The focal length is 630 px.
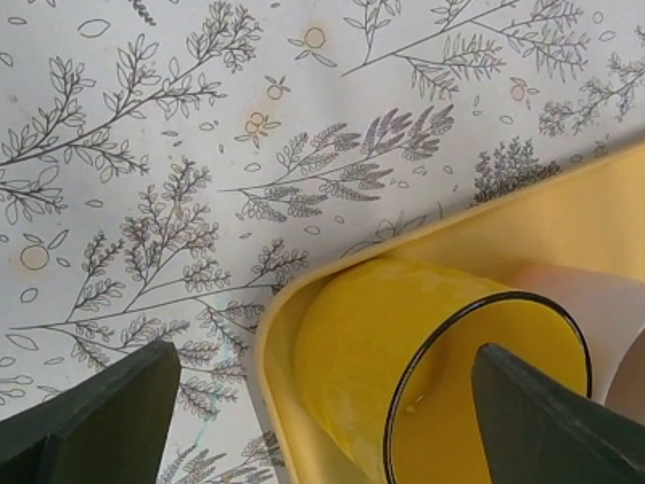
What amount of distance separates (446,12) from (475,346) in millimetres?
146

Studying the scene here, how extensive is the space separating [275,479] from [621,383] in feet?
0.555

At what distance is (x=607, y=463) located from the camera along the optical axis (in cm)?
7.6

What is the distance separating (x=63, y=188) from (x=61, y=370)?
0.067m

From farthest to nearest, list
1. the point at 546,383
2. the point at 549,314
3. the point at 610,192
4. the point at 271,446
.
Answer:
the point at 610,192
the point at 271,446
the point at 549,314
the point at 546,383

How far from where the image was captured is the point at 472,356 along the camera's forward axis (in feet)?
0.879

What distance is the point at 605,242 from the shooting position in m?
0.336

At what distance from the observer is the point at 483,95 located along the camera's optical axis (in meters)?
0.291

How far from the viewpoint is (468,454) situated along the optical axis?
0.805 feet

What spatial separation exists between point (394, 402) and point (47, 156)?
14.4 cm

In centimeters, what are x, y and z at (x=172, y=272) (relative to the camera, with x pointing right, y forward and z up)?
(-5.8, 24.2, -1.2)

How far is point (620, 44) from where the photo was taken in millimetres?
322

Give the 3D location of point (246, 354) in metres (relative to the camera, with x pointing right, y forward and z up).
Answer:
(-0.031, 0.260, -0.047)

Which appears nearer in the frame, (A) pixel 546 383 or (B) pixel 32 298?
(A) pixel 546 383

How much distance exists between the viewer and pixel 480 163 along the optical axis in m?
0.296

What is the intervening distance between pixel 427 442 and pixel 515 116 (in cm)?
15.8

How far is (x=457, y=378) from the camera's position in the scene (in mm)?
272

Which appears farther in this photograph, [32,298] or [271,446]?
[271,446]

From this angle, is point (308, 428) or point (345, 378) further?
point (308, 428)

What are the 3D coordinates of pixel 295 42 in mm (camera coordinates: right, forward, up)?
(-11, 249, 78)

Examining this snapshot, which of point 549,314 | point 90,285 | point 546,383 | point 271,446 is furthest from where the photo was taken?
point 271,446

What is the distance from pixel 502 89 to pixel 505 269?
87 millimetres

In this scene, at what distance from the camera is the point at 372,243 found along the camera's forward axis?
0.277m
